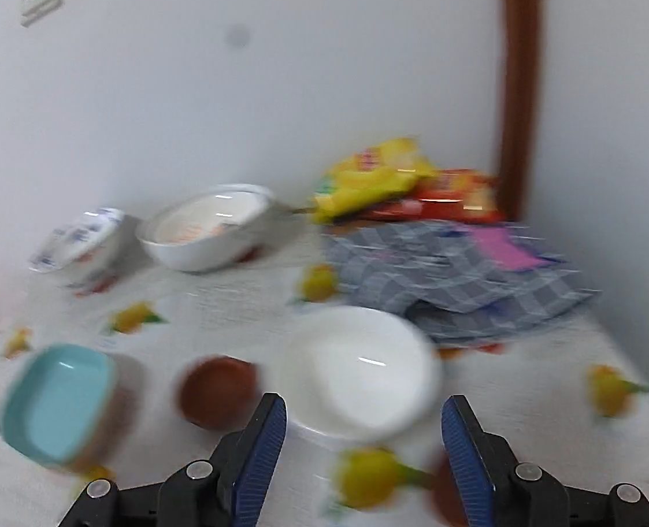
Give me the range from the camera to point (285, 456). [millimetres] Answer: ~249 millimetres
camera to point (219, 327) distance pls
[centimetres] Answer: ~38.3 centimetres
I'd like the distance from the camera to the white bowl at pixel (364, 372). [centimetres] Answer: ~28.9 centimetres
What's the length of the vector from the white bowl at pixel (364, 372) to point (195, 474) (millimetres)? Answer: ~234 millimetres
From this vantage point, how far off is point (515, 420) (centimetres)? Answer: ~24.6 centimetres
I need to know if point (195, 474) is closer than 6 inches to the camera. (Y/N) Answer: Y
